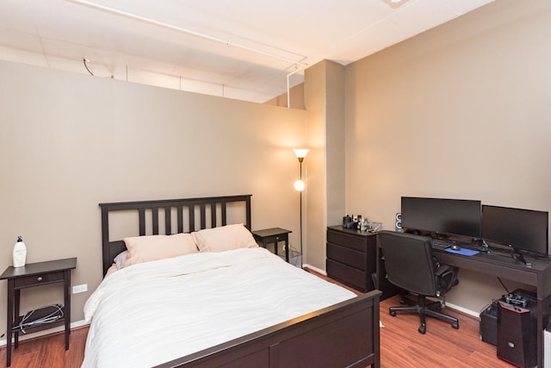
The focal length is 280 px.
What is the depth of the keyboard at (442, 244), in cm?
291.8
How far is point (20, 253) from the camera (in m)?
2.480
